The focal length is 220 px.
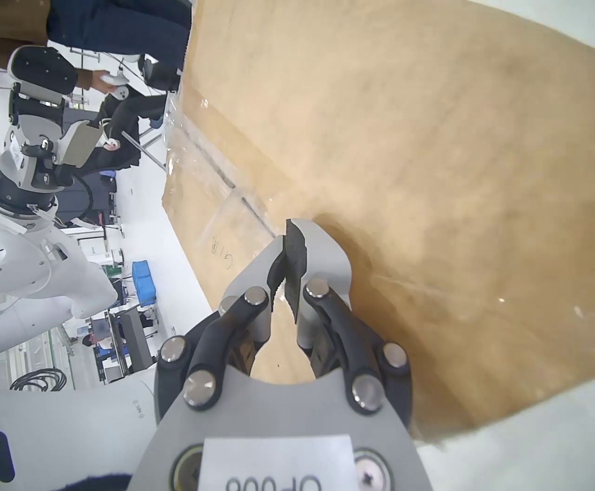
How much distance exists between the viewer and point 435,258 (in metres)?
0.093

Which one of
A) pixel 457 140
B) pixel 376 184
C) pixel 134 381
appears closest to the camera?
pixel 457 140

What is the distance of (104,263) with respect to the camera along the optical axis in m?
4.314

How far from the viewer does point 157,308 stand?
10.774 feet

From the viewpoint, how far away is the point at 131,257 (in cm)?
400.0

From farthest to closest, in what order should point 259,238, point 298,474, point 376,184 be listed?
point 259,238, point 376,184, point 298,474

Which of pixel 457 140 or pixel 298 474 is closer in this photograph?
pixel 298 474

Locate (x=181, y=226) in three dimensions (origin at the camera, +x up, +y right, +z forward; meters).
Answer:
(0.010, -0.121, 0.245)

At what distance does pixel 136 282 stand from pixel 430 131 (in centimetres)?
398.6

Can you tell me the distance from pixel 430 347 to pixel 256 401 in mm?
84

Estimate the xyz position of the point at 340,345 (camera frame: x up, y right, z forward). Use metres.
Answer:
(-0.034, 0.015, 0.068)

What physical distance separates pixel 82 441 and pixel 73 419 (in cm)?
4.1

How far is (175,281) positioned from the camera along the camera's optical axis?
2679 millimetres

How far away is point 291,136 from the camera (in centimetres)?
13.3

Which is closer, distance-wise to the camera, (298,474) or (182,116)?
(298,474)

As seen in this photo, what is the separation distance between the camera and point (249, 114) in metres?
0.153

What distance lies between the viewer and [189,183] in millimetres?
220

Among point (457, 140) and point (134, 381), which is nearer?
point (457, 140)

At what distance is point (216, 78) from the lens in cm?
16.8

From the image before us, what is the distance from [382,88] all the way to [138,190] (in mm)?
4070

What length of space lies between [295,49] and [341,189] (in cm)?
8.5

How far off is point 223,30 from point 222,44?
10mm

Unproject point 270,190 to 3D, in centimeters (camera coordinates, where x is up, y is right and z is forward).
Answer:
(3.1, -1.4, 15.0)
